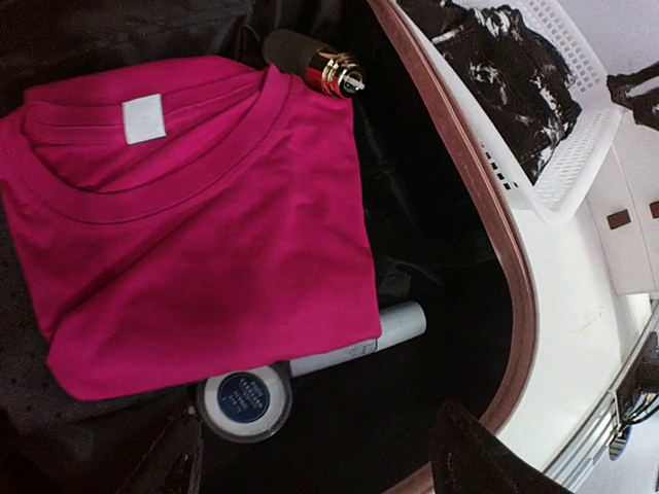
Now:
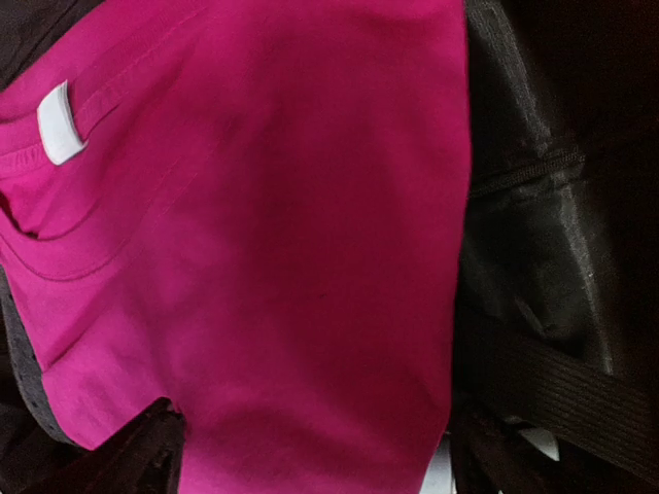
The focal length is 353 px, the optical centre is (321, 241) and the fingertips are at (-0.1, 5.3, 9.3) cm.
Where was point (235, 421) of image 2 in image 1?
[286, 260]
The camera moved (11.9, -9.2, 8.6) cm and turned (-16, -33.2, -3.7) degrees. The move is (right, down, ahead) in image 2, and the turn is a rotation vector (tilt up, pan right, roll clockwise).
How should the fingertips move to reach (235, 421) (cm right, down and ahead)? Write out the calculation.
Match in image 1: (286, 260)
Lens distortion: significant, but it mostly cancels in the depth
Without the rotation = (286, 260) rotated by (16, 33.2, 3.7) degrees = (511, 158)
Disparity in x = 511 - 235 = 276 px
Pixels from centre = 511 - 321 = 190 px
Depth = (focal length * move right - pixels from centre * move ahead) / disparity = (353 * 11.9 - 190 * 8.6) / 276 = (4200.7 - 1634) / 276 = 2566.7 / 276 = 9.3 cm
Right of the camera ~ -2.5 cm
Down from the camera ~ 5.3 cm
From the fingertips = (right, down, depth) - fingertips = (-2.5, 5.3, 9.3) - (-0.1, 5.3, 9.3) = (-2.4, 0.0, 0.0) cm
Between the fingers? maybe
